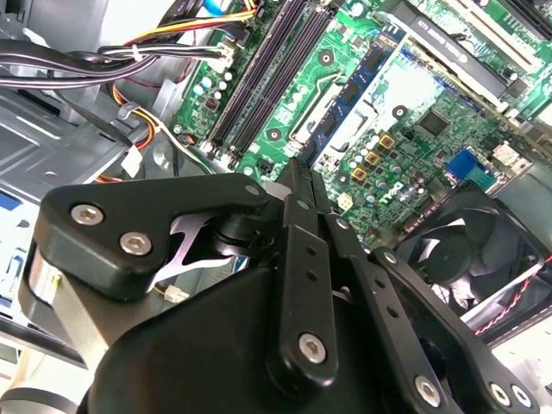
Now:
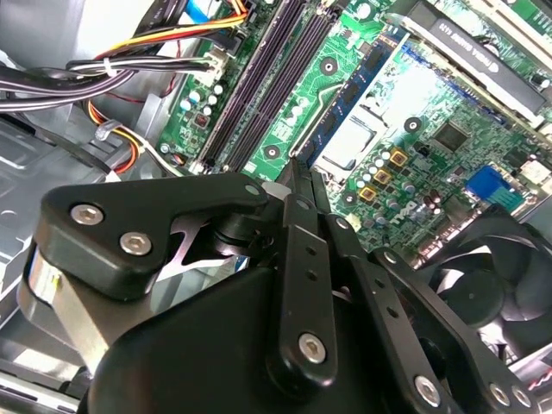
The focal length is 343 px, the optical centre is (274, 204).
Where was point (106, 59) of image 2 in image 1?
[134, 46]
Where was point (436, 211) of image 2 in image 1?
[420, 191]
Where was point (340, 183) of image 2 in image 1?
[334, 163]
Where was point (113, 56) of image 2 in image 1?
[140, 43]
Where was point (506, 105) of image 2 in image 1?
[474, 91]
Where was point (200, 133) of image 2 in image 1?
[210, 116]
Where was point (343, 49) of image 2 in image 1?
[339, 43]
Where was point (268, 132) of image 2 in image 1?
[271, 116]
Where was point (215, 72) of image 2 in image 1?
[226, 60]
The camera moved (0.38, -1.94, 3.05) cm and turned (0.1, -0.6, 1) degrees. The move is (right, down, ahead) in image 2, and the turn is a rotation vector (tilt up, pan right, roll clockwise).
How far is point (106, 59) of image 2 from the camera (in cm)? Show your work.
Same point in image 1: (134, 46)
Lens distortion: small
Corrected for the turn = (134, 46) rotated by (-0.1, 0.6, -1) degrees = (136, 50)
Parallax in x = 136 - 106 = 30 px
Pixels from centre = 136 - 274 = -138 px
Depth = (focal length * move right - pixels from centre * move ahead) / parallax = (343 * 0.38 - (-138) * 3.05) / 30 = (130.34 - (-420.9)) / 30 = 551.24 / 30 = 18.4 cm
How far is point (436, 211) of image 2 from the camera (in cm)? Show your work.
Same point in image 1: (420, 191)
Lens distortion: small
Corrected for the turn = (420, 191) rotated by (-0.1, 0.6, -1) degrees = (424, 189)
Parallax in y = 189 - 211 = -22 px
Pixels from centre = 189 - 204 = -15 px
Depth = (focal length * move down - pixels from centre * move ahead) / parallax = (343 * (-1.94) - (-15) * 3.05) / (-22) = (-665.42 - (-45.75)) / (-22) = -619.67 / (-22) = 28.2 cm
